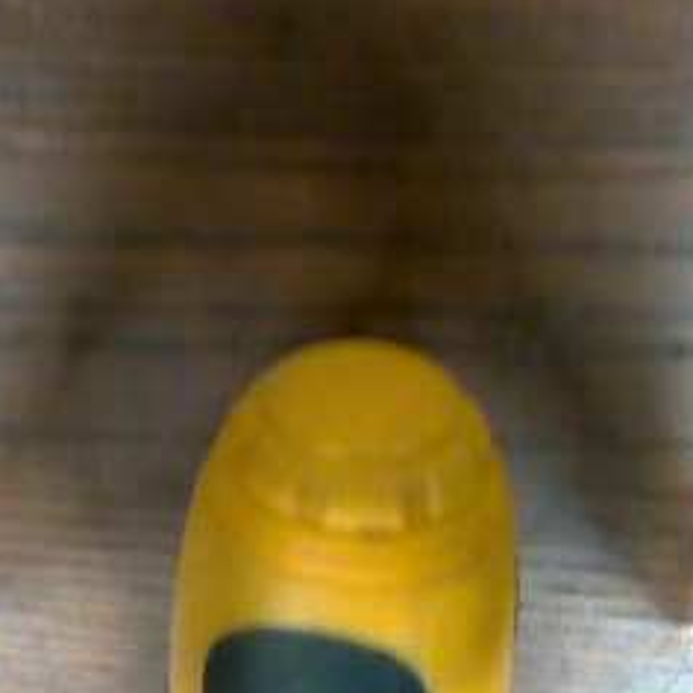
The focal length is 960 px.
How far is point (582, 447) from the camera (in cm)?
9.6
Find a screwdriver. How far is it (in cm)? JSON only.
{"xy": [345, 600], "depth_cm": 6.9}
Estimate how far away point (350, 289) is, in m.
0.090
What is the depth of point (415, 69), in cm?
8.1
